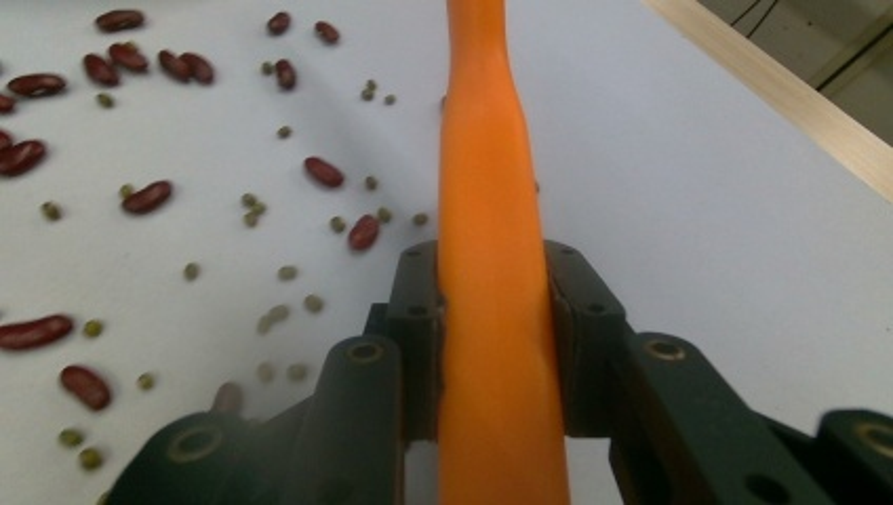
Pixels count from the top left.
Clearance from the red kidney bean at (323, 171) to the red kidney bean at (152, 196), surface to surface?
0.04 meters
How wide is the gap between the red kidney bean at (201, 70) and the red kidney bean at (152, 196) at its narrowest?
0.05 meters
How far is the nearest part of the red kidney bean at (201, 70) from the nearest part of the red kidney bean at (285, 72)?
0.02 meters
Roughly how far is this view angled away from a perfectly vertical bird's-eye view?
32 degrees
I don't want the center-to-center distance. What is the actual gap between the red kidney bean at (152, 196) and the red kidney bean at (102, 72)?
0.05 meters
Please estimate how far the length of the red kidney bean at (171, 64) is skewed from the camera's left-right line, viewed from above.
28 degrees
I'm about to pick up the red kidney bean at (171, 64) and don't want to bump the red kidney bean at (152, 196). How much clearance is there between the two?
0.05 meters
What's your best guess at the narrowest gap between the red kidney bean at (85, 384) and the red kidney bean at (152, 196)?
0.05 meters
